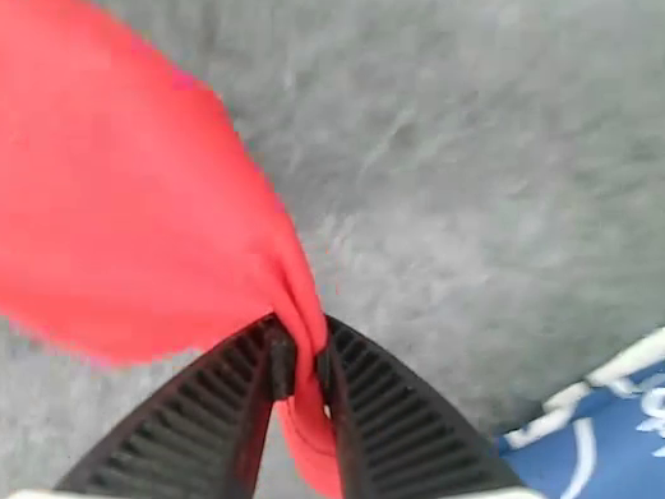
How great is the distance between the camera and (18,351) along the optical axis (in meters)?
0.25

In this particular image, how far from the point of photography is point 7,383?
0.25 metres

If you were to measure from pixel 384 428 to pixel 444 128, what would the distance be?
5.60 inches

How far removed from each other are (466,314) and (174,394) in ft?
0.54

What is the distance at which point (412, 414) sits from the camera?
0.10m

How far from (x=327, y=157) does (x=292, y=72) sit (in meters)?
0.03

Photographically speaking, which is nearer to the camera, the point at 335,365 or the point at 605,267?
the point at 335,365

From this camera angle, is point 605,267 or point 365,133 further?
point 605,267

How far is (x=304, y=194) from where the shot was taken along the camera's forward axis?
0.22 meters

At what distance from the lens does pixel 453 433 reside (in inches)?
3.75

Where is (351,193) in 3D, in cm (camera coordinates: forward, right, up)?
(22.3, 0.7, 2.2)

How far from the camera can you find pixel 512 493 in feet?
0.26

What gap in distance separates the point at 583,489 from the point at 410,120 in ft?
0.54

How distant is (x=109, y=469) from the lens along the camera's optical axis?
3.33 inches

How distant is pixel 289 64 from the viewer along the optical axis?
0.20 meters

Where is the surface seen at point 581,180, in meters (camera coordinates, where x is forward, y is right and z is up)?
(0.222, 0.097, 0.027)
